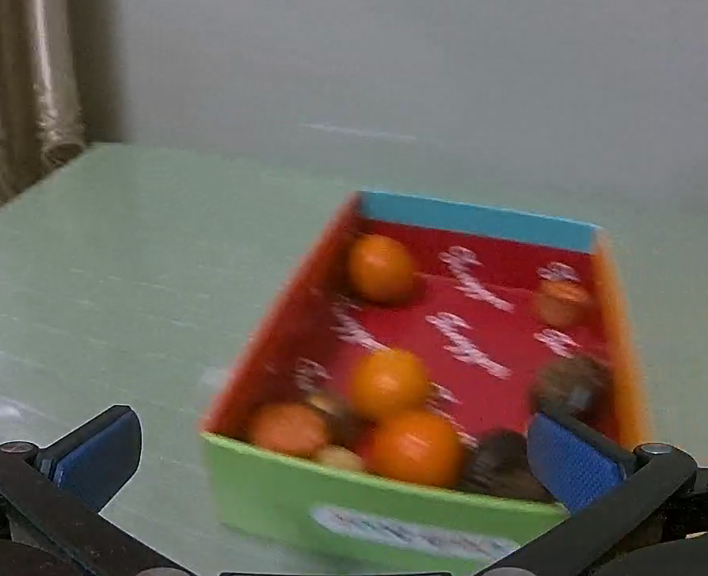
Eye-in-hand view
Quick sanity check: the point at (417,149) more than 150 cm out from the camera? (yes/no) No
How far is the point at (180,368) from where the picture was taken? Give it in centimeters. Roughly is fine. About 31 cm
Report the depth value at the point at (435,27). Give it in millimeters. About 522 mm
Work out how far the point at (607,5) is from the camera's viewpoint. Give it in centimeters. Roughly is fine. About 46 cm
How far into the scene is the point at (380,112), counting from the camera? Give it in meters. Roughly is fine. About 0.58 m
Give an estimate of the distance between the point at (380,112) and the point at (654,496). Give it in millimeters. About 543 mm
